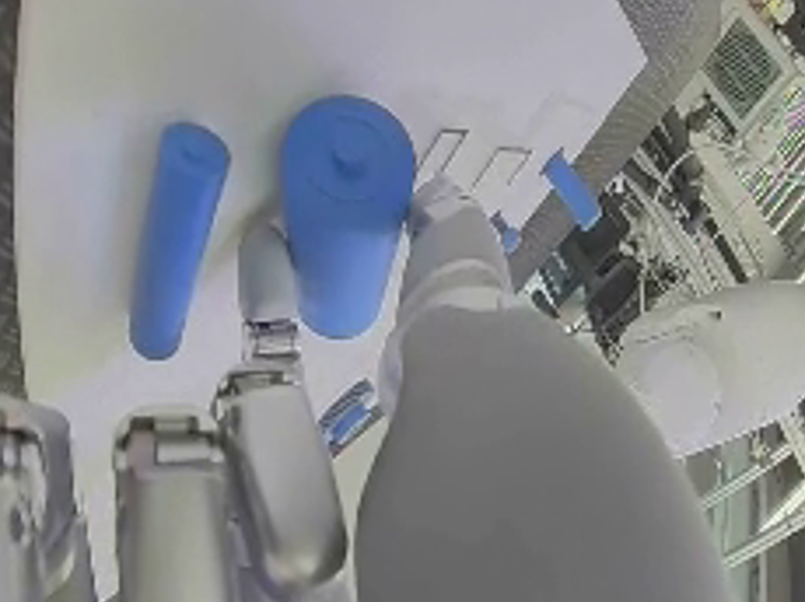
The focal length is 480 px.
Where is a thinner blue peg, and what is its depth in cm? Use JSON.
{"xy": [176, 236], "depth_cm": 8.8}
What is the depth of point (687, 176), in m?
0.695
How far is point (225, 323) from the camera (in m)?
0.159
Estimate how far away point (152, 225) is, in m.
0.087
